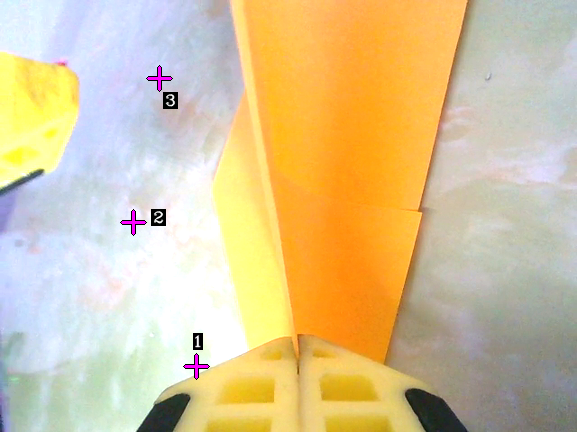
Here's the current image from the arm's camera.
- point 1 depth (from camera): 0.14 metres
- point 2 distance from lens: 0.21 metres
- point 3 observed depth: 0.24 metres
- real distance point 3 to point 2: 0.10 metres
